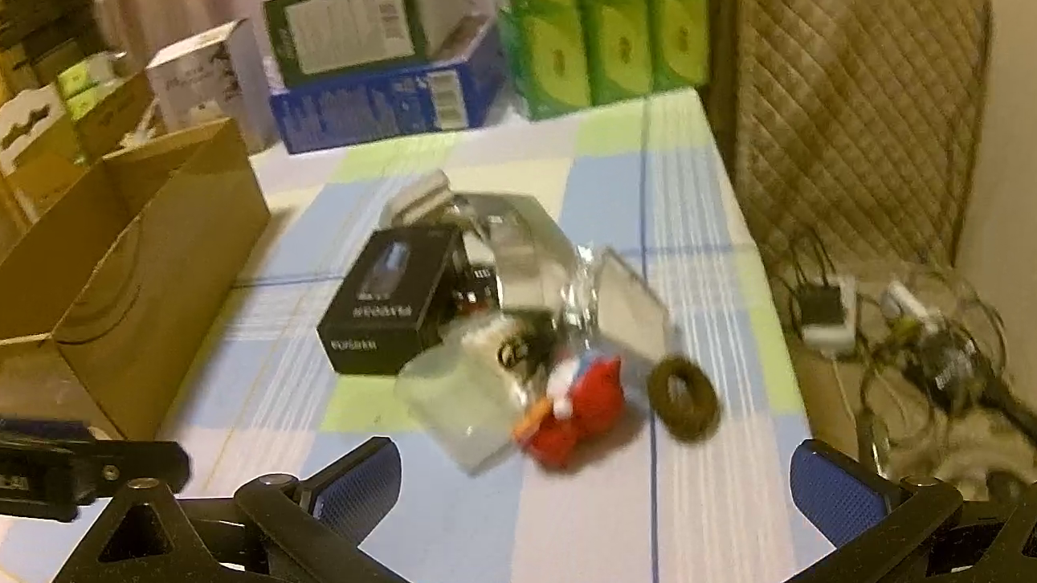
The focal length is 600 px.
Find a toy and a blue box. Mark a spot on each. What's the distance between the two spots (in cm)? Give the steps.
Toy: at (581, 402), depth ≈ 32.3 cm
Blue box: at (451, 91), depth ≈ 66.7 cm
Gap across the image ≈ 34.3 cm
Depth gap = 66.7 - 32.3 = 34.4 cm
Straight-line distance = sqrt(gap across the image^2 + depth gap^2) = sqrt(34.3^2 + 34.4^2) = 48.6 cm
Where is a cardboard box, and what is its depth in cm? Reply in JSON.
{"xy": [90, 326], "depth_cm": 30.6}
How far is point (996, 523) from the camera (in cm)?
6.9
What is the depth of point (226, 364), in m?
0.429
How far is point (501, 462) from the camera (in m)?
0.344
